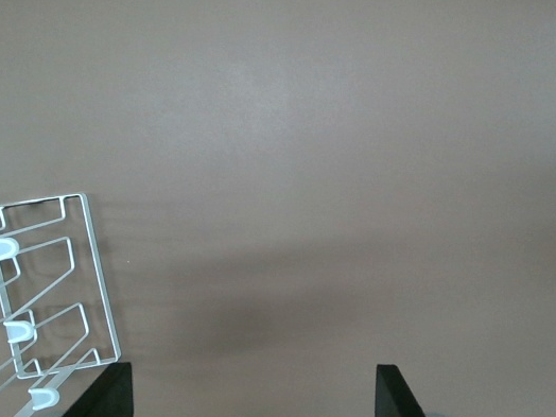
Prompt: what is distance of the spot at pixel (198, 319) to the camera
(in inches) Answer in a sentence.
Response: The spot at pixel (198, 319) is at a depth of 21.6 inches.

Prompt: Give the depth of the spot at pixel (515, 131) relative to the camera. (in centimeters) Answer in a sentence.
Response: From where the picture was taken, the spot at pixel (515, 131) is about 53.6 centimeters away.

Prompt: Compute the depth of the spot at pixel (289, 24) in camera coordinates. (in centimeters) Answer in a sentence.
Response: Measured from the camera, the spot at pixel (289, 24) is 51.1 centimeters away.

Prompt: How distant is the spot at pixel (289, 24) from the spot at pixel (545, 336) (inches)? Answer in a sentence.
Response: The 3D distance between the spot at pixel (545, 336) and the spot at pixel (289, 24) comes to 21.8 inches.

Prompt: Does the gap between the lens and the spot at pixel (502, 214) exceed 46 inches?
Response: no

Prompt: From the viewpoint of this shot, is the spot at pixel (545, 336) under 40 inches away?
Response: yes

